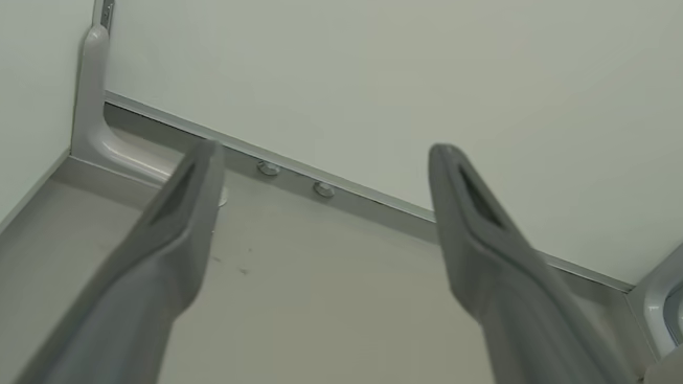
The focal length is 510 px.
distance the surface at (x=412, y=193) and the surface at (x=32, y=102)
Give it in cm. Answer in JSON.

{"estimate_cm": 54.1}

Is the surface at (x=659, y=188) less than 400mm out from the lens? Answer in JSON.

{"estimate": false}

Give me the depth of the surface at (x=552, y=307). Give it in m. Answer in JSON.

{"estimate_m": 0.072}

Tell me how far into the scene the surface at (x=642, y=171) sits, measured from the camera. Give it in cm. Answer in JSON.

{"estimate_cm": 75.9}

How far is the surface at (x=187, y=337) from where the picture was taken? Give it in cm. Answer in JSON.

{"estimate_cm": 60.5}

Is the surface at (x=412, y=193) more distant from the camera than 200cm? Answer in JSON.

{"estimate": false}

